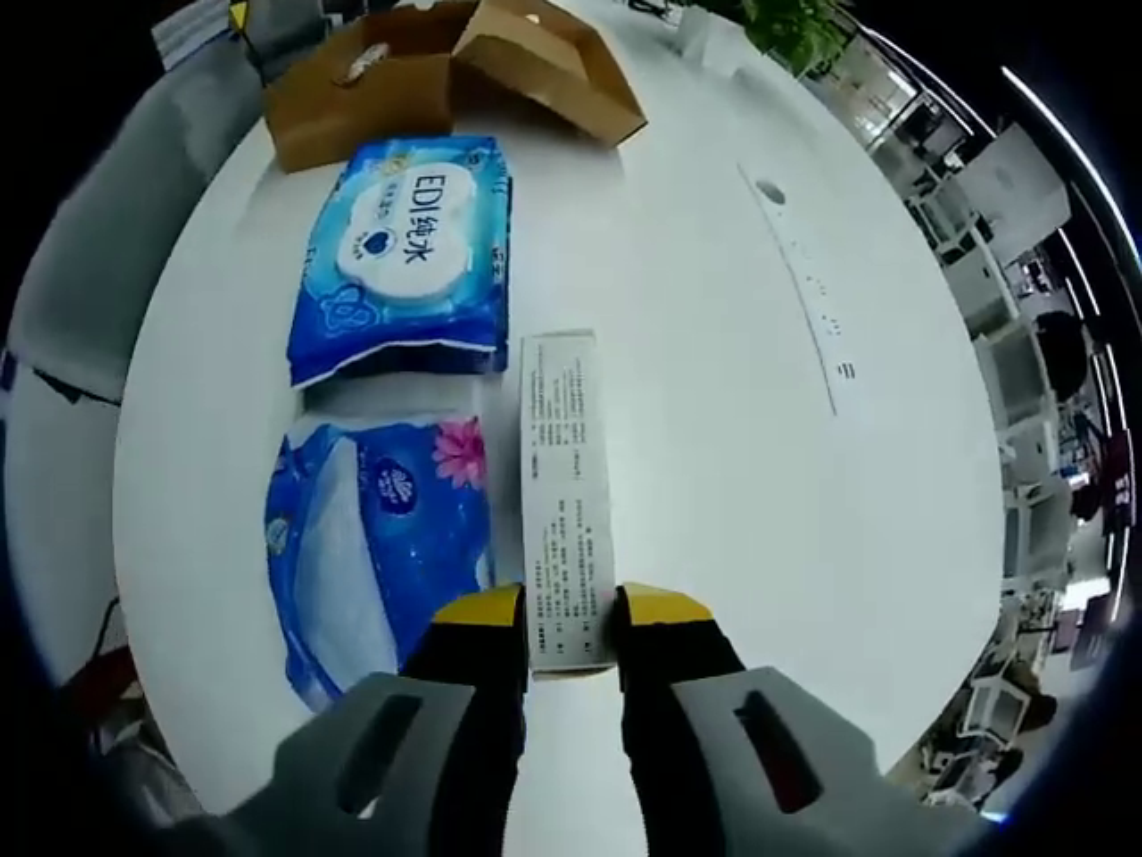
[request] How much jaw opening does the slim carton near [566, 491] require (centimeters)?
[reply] 2.7
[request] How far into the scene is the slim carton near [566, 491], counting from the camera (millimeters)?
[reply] 112
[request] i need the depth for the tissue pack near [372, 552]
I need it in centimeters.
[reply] 11.0
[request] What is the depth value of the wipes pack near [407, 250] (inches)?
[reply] 6.4
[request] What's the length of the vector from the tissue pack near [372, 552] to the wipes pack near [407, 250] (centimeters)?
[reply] 14.1
